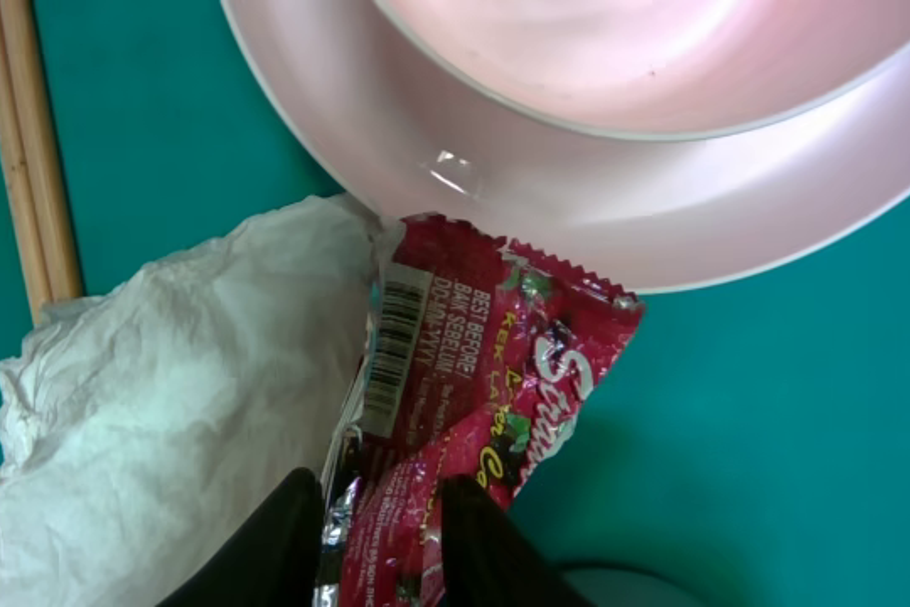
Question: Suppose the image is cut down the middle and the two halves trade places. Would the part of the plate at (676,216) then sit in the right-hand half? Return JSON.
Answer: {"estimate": "no"}

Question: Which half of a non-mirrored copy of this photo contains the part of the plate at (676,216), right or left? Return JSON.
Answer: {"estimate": "right"}

